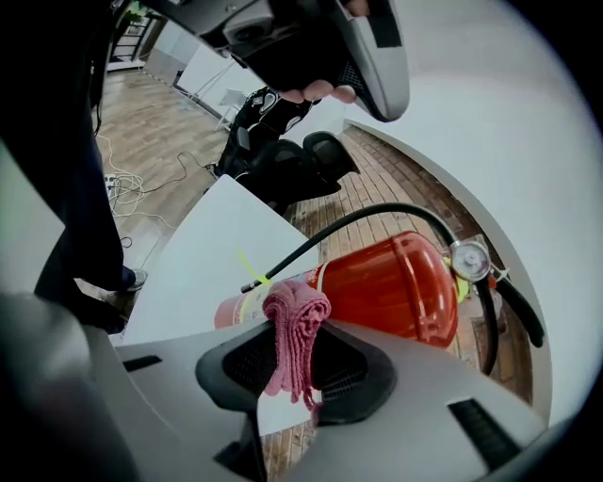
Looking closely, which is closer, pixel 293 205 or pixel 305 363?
pixel 305 363

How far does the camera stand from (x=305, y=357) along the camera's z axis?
0.080 m

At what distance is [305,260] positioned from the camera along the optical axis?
676mm

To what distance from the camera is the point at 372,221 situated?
650 millimetres

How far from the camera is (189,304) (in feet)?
0.883

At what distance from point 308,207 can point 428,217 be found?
1067 millimetres

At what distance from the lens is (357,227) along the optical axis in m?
0.700

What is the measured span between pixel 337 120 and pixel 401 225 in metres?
2.159

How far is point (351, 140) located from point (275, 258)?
164.1 centimetres

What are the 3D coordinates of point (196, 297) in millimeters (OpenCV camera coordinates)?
(-237, 115, 287)

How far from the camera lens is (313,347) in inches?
3.31

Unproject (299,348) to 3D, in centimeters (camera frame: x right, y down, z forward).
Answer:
(0.1, 6.4, 8.0)

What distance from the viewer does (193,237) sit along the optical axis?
329 mm

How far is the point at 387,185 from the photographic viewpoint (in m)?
0.685

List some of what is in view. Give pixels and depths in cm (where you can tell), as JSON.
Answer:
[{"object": "extinguisher", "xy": [386, 283]}, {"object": "folded cloth", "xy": [294, 332], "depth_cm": 8.2}]

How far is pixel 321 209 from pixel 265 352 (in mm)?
1014

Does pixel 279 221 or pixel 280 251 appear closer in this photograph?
pixel 280 251

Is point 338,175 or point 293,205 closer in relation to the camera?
point 338,175
